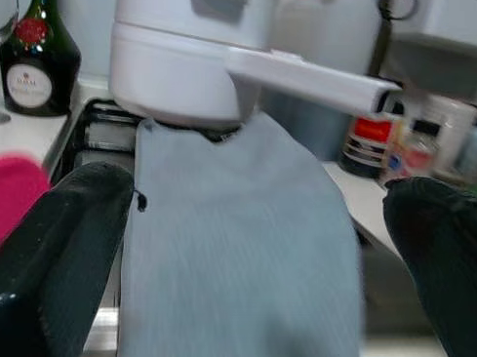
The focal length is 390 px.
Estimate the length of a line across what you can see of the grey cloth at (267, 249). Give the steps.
Physical span ≈ 12.6 cm
Endpoints: (125, 249), (358, 249)
Span in pixels = 358 − 125 = 233 px
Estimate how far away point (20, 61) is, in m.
0.492
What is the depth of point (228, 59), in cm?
41.5
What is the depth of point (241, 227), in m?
0.219
